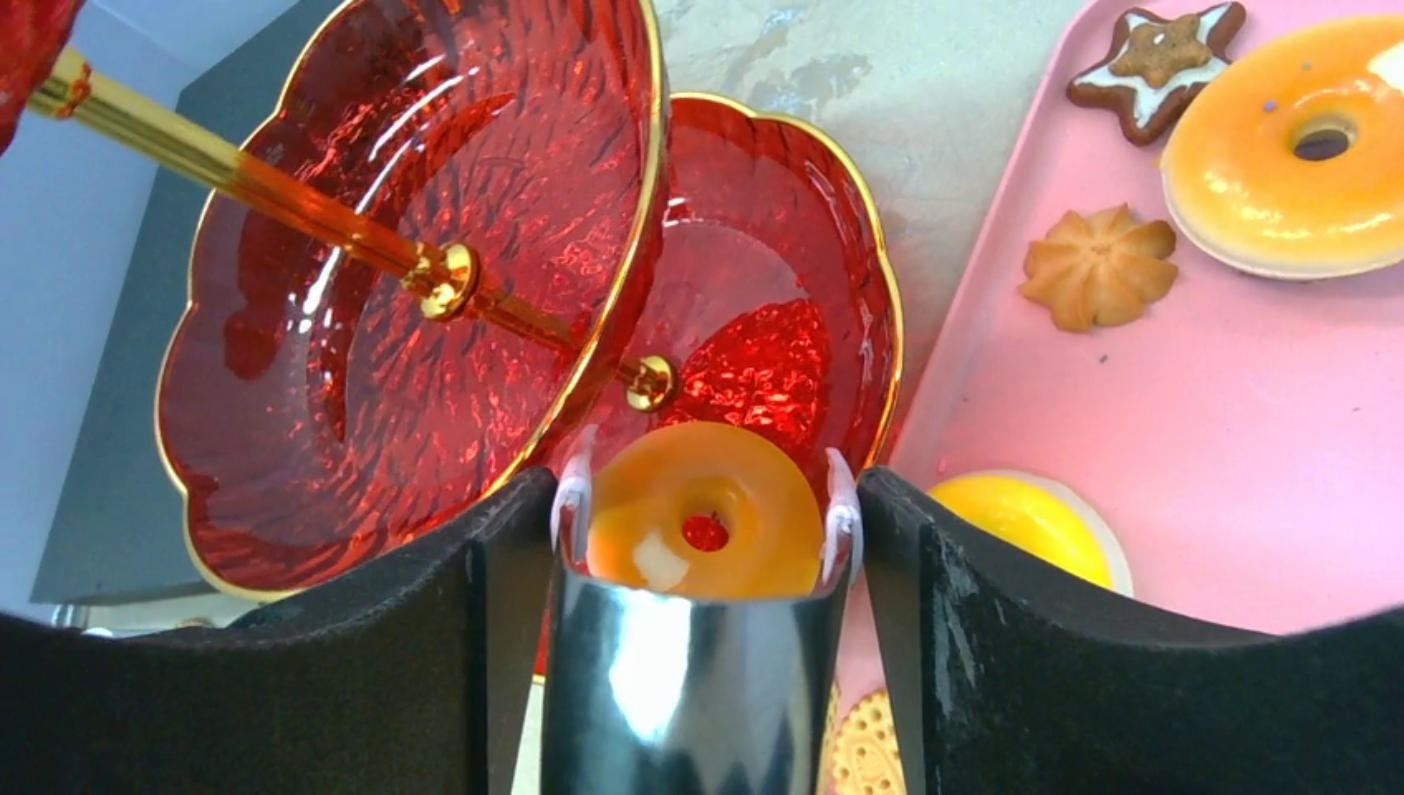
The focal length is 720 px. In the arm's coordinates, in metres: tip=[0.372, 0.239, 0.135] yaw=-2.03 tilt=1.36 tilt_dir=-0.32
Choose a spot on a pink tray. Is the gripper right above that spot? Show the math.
Pink tray: at (1211, 414)
Going straight down, the gripper lands at: (707, 482)
Error right in the image: about 0.097 m
Error up in the image: about 0.036 m
Image right, in the arm's axes = (cos(yaw), sin(yaw)) = (cos(-2.03), sin(-2.03)) = (-0.443, -0.896)
Image up, in the arm's axes = (-sin(yaw), cos(yaw)) = (0.896, -0.443)
Move = error right * image right + error up * image up = 0.097 * (-0.443, -0.896) + 0.036 * (0.896, -0.443) = (-0.011, -0.103) m
New position = tip + move = (0.372, 0.239) + (-0.011, -0.103) = (0.361, 0.136) m
Distance to move = sqrt((-0.011)^2 + (-0.103)^2) = 0.104 m
Lined up (within 0.02 m)? 0.104 >= 0.02, so no
